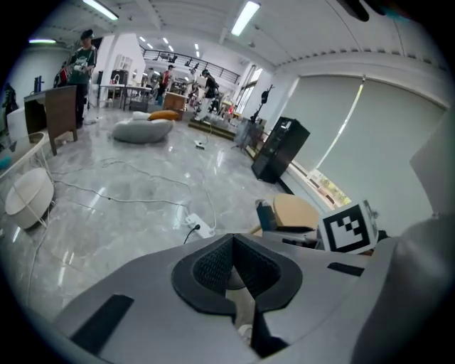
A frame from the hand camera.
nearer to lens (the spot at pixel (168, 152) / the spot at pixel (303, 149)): the spot at pixel (168, 152)
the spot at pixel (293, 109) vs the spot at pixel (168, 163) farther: the spot at pixel (293, 109)
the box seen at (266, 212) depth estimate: 0.23 m
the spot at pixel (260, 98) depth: 3.04 m
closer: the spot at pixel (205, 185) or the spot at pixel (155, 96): the spot at pixel (205, 185)
